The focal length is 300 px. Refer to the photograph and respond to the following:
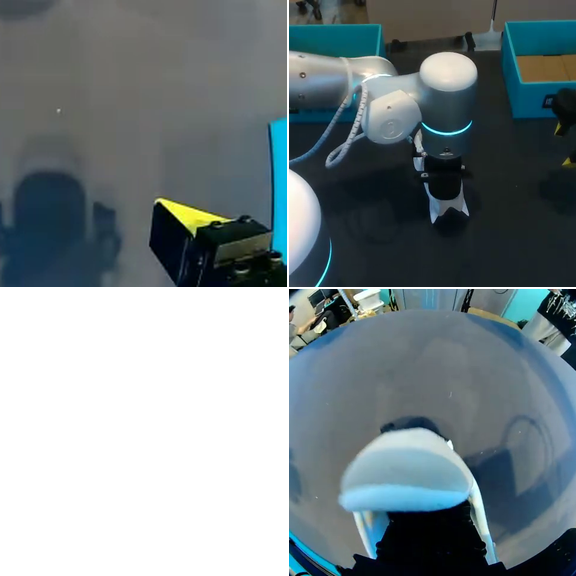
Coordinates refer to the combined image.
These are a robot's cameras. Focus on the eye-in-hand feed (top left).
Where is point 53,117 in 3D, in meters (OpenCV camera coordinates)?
(-0.084, -0.025, 0.275)

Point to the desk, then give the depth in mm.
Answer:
(139, 71), 302 mm

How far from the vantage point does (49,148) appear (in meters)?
0.272

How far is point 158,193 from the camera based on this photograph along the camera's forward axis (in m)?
0.301

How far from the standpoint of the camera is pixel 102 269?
0.282 metres

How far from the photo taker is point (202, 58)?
0.326m

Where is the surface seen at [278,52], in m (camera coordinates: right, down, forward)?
(0.188, -0.108, 0.363)

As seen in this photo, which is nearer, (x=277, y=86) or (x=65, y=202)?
(x=65, y=202)

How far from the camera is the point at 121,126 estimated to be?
11.55 inches

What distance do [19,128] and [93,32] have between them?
124 millimetres

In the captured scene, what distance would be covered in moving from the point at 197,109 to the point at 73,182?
0.147 metres

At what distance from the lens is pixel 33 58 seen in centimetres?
27.1

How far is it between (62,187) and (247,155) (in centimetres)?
20.6

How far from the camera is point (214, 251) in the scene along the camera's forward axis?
86 mm

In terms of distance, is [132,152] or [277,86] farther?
[277,86]

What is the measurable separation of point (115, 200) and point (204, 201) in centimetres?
9.7

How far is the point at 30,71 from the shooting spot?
0.270 m

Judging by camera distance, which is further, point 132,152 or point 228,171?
point 228,171
